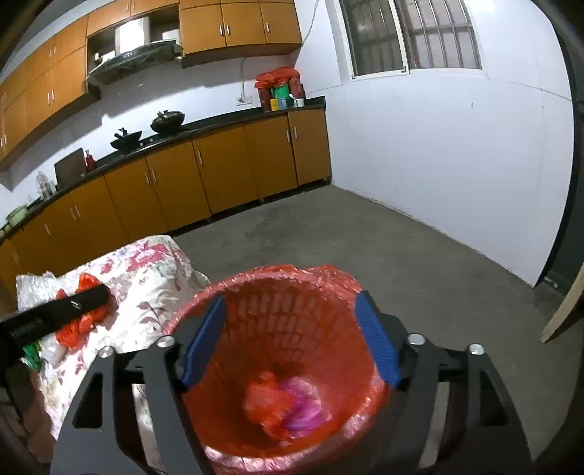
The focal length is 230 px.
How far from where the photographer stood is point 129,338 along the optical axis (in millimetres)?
242

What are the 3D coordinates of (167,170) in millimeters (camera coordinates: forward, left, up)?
(1456, 933, 500)

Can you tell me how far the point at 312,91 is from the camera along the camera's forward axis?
1.841m

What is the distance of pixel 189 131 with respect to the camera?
1420mm

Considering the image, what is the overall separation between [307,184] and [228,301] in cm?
194.9

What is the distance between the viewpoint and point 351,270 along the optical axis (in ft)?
3.537

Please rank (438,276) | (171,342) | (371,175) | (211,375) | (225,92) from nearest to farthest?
1. (171,342)
2. (211,375)
3. (438,276)
4. (371,175)
5. (225,92)

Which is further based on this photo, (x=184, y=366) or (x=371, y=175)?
(x=371, y=175)

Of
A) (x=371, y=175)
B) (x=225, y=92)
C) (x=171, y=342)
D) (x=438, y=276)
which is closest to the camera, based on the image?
(x=171, y=342)

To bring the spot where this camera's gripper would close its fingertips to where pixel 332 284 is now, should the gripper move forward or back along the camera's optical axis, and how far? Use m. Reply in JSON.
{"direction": "forward", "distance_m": 0.175}

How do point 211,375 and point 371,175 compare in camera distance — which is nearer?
point 211,375

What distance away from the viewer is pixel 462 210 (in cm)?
100.2

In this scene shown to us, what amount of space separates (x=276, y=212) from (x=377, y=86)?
124.6cm

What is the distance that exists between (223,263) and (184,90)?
1738 millimetres

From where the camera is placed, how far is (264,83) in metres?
1.831

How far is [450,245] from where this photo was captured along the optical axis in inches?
42.25

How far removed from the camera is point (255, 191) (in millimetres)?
1855

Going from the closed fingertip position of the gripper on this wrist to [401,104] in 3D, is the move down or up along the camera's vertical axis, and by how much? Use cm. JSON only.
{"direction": "up", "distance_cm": 86.9}

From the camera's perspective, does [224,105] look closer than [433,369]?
No

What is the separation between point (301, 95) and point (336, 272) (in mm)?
2156

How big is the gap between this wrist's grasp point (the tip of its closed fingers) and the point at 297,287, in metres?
0.205

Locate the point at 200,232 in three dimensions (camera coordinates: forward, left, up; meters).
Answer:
(1.708, 0.730, 0.039)

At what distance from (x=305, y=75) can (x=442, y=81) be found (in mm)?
1439

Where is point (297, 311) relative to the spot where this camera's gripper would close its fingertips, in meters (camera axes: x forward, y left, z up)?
(0.224, -0.008, -0.083)

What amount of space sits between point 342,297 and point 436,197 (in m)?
1.240

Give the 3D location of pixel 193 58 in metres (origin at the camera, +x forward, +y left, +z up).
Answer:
(1.395, 0.878, 1.602)

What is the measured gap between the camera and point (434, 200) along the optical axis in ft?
3.856
